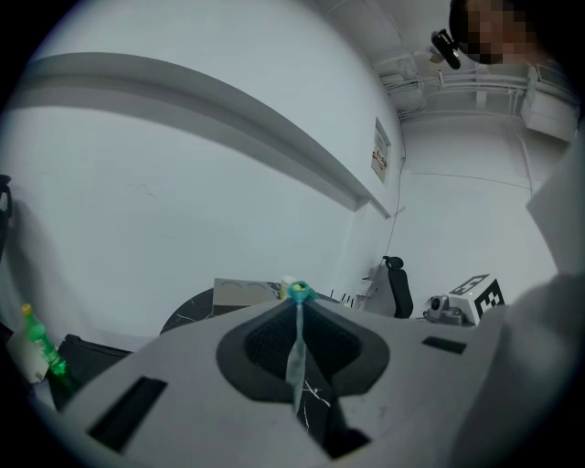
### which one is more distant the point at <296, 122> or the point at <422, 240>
point at <422, 240>

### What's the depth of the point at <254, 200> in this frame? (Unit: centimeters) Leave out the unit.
63.0

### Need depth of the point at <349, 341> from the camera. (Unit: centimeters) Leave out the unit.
5.5

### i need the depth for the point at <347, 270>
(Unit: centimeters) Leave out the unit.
119.4

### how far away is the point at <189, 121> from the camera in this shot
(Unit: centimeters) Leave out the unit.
37.6

